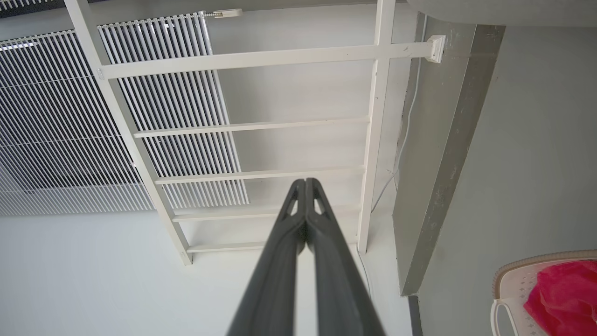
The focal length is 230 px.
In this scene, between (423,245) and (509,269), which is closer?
(509,269)

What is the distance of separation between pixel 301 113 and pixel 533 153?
2.502 ft

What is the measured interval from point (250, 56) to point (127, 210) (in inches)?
42.71

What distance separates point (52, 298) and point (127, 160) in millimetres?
849

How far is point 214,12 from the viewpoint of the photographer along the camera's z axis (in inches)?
26.74

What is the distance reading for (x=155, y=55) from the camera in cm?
73.8

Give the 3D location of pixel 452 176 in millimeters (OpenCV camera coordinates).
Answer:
(483, 29, 711)

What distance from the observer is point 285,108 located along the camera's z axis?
1.006 m

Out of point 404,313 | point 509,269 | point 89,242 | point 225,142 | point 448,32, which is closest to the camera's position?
point 509,269

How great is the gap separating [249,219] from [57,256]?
3.471ft

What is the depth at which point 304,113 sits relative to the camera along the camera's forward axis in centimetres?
101.8

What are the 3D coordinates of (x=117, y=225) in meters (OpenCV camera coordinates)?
(-0.973, 0.312, 1.197)

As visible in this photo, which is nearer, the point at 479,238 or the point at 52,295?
the point at 479,238

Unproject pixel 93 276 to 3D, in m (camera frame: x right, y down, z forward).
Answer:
(-1.043, 0.556, 1.111)

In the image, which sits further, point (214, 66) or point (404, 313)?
point (404, 313)

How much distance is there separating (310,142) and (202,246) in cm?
73.6

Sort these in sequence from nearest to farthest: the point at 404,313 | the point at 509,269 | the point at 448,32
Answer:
1. the point at 509,269
2. the point at 448,32
3. the point at 404,313

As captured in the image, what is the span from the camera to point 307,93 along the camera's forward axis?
0.974 m

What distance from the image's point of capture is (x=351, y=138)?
1071mm

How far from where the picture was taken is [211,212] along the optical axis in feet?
3.502

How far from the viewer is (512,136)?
20.33 inches

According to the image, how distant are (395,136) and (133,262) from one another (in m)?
1.436

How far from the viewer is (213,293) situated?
3.500 ft
